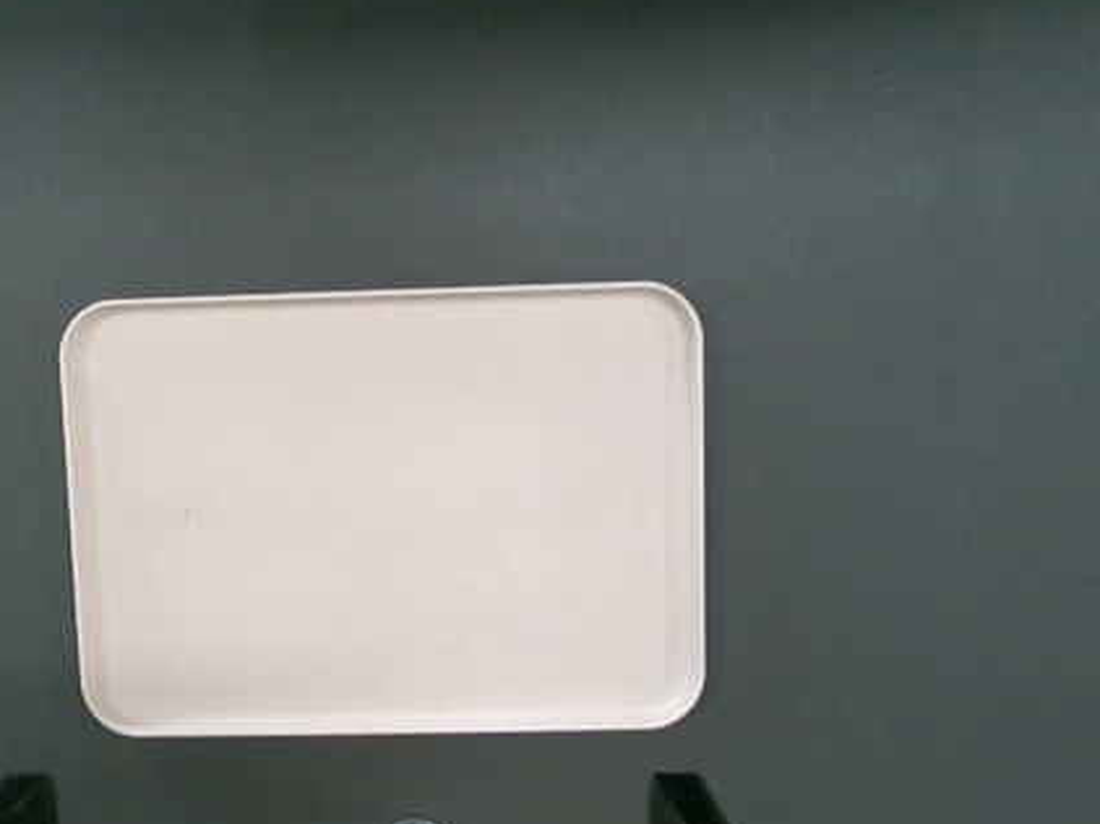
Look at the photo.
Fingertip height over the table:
17.7 inches
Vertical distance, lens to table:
23.6 inches
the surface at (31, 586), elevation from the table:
0.0 inches
